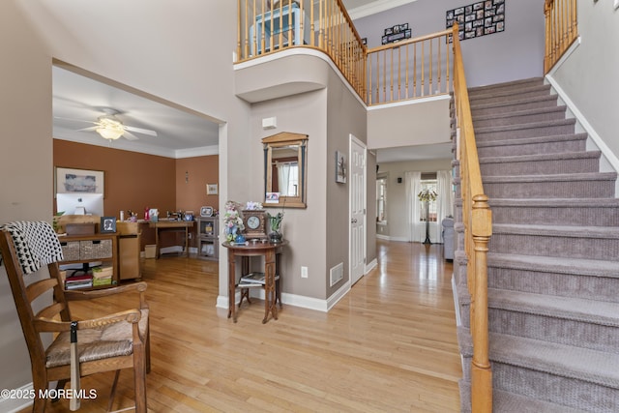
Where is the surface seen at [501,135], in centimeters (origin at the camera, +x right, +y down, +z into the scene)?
(198, -73, 271)

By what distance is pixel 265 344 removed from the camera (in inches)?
86.1

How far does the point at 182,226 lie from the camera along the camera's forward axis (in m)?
6.38

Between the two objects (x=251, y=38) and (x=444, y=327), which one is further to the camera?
(x=251, y=38)

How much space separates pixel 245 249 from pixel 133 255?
261 centimetres

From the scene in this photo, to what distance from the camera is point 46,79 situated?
5.22 feet

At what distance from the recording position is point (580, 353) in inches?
50.9

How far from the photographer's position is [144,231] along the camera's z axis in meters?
6.03

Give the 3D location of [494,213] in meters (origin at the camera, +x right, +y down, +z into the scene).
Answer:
(1.44, 0.05, 2.04)

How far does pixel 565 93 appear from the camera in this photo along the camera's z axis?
2738 millimetres

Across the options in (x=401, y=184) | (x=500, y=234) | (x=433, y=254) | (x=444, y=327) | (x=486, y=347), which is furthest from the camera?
(x=401, y=184)

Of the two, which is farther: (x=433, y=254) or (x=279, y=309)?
(x=433, y=254)

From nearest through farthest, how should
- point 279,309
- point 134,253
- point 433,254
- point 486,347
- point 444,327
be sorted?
point 486,347 < point 444,327 < point 279,309 < point 134,253 < point 433,254

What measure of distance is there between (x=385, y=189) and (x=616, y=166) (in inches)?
254

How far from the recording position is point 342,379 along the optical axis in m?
1.76

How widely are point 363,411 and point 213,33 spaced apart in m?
3.44

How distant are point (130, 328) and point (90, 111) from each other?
13.3 feet

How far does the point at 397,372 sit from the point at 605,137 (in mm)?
2397

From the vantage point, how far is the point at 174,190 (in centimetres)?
690

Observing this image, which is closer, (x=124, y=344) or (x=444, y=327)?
(x=124, y=344)

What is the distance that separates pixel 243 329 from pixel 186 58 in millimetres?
2560

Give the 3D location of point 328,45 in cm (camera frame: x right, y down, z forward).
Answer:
(21, -178, 292)

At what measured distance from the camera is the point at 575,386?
118 cm
